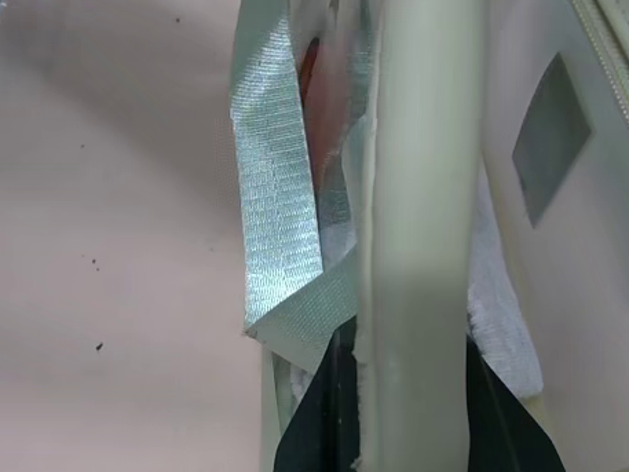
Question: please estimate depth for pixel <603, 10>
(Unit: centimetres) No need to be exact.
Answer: ~13 centimetres.

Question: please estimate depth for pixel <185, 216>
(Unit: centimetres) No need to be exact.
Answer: ~22 centimetres.

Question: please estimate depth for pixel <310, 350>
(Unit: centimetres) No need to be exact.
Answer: ~12 centimetres.

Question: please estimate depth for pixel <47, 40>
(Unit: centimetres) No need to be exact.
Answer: ~26 centimetres.

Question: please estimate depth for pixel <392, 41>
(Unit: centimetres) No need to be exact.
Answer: ~6 centimetres.

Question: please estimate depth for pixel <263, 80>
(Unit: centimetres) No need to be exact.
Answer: ~15 centimetres.

